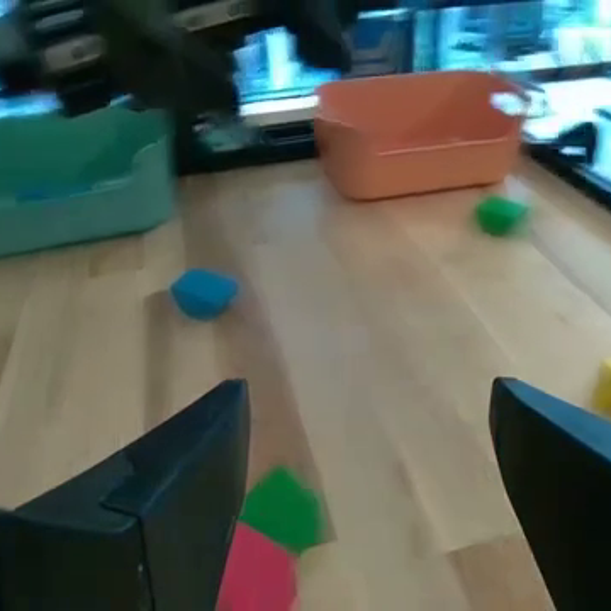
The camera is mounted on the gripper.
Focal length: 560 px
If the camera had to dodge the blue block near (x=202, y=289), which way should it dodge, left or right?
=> Right
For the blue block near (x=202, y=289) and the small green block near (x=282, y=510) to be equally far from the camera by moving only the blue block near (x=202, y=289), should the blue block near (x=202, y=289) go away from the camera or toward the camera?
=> Toward the camera
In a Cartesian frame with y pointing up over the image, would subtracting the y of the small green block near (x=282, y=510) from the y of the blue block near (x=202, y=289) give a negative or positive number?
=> Positive
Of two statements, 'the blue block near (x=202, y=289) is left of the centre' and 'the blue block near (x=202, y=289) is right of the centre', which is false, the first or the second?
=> The second
